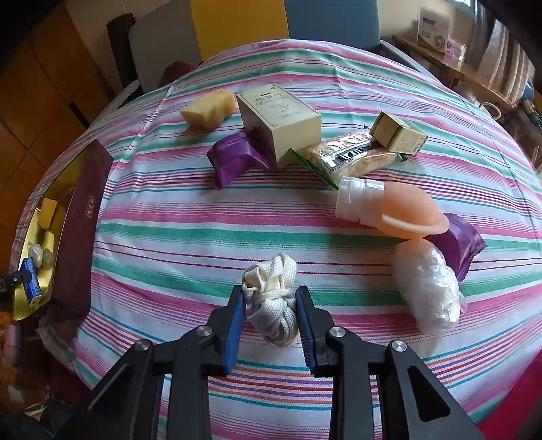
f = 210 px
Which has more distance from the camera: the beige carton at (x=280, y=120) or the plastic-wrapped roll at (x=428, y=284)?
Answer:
The beige carton
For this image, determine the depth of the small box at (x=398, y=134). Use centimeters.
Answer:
~14.5 cm
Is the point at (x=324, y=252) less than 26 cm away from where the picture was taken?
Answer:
Yes
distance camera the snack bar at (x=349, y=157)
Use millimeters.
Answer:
~162 mm
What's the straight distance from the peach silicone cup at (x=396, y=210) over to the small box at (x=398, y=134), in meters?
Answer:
~0.083 m
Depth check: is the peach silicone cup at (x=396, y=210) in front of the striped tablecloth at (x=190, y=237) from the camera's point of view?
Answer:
Yes
